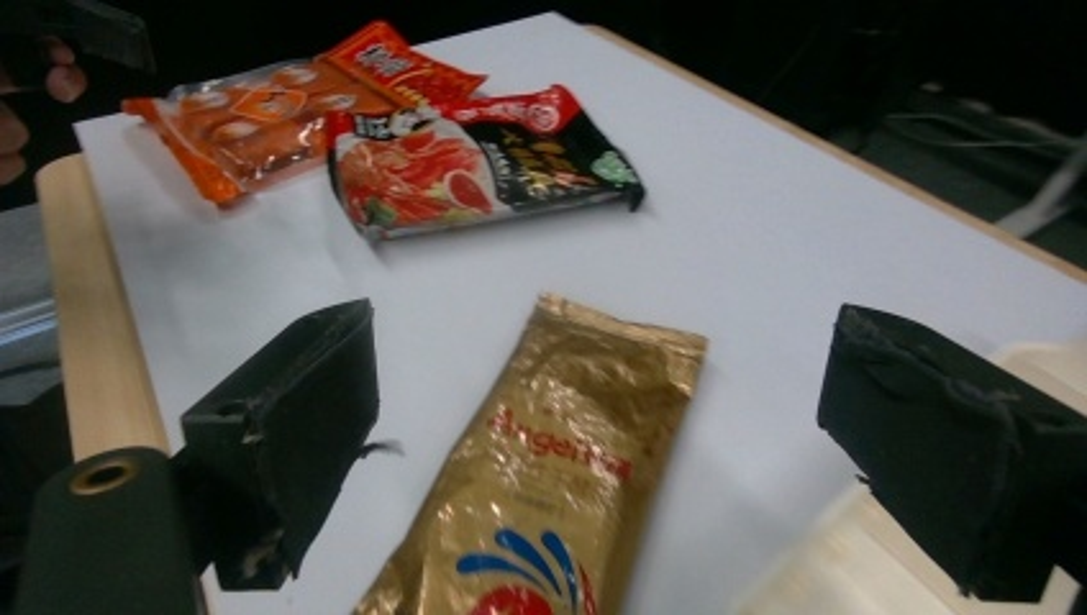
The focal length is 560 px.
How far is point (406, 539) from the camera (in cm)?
22.4
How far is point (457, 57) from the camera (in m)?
0.57
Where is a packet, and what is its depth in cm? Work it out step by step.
Location: (552, 472)
Edges: (455, 449), (646, 517)
Size in the image = sqrt((646 - 455)^2 + (517 - 449)^2) = 203 px
True size ≈ 8.6 cm
Depth = focal length * true size / size in the image = 560 * 8.6 / 203 = 23.7 cm
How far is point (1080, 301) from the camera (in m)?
0.34
